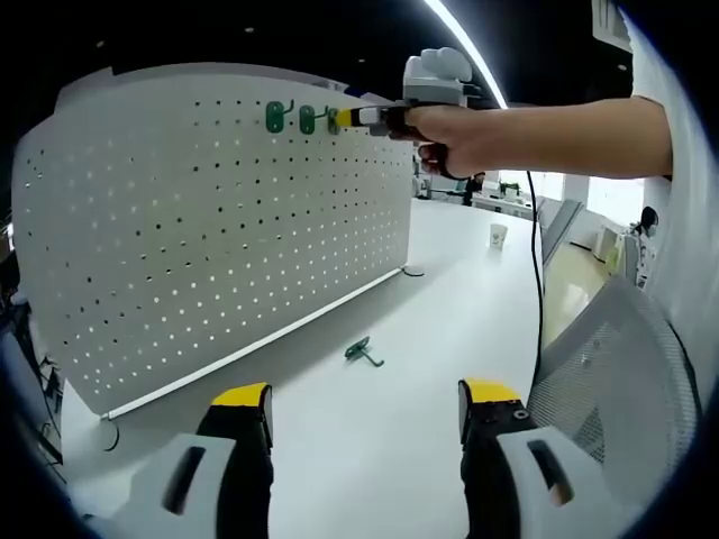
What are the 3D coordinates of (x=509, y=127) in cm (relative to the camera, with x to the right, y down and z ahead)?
(12.8, -12.9, 14.8)

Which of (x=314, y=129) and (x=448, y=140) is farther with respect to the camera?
(x=314, y=129)

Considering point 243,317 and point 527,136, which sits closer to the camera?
point 527,136

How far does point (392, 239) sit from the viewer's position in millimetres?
523

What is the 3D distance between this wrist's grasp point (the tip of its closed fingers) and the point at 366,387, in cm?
16.8

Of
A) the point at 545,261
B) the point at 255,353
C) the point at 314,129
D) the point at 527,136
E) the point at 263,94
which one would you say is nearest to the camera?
the point at 527,136

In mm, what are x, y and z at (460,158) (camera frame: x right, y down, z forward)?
(99, -119, 209)

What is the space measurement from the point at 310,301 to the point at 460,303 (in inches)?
11.29

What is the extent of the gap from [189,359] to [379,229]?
406mm

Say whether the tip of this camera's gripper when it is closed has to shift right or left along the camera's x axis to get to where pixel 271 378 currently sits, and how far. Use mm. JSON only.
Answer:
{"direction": "left", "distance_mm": 116}

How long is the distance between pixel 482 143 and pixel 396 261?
399mm

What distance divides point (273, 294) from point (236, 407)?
258 mm

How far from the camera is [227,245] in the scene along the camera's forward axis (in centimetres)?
24.9

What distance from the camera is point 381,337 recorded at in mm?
358

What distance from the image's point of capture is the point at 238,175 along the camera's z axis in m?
0.232

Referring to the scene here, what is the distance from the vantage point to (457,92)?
0.182 m

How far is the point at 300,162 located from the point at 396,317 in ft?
0.960

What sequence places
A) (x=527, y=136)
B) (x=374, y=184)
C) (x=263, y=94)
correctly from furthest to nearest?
(x=374, y=184) > (x=263, y=94) > (x=527, y=136)

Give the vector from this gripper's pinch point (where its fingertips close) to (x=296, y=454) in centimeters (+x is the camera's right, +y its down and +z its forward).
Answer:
(-6.4, 12.7, 5.5)

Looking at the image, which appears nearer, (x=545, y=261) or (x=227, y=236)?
(x=227, y=236)

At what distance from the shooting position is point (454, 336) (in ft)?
1.165

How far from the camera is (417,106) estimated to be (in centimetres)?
20.7

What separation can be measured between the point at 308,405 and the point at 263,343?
137 millimetres

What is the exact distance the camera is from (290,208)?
30.3cm

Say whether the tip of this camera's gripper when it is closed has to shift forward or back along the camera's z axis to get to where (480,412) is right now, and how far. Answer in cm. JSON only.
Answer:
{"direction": "back", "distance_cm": 5.2}

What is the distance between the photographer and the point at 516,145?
15.3 cm

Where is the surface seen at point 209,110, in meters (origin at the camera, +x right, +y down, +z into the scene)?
(-0.168, -0.179, 0.171)
